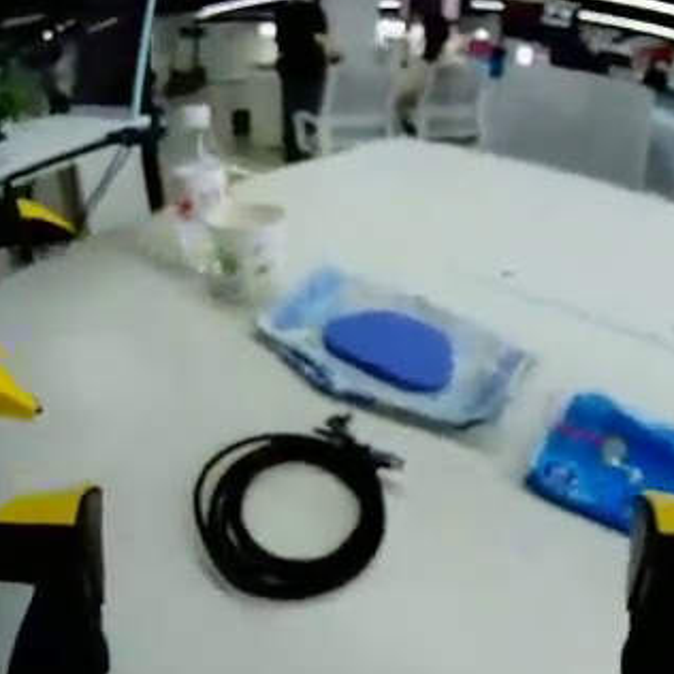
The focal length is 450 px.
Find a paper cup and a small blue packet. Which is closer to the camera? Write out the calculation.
Paper cup: pixel (246, 231), depth ≈ 38.1 cm
Small blue packet: pixel (602, 455), depth ≈ 24.9 cm
Comparison: 24.9 < 38.1
Closer to the camera: small blue packet
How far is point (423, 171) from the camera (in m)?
0.845
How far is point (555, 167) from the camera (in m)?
1.125
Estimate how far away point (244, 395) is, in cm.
31.9
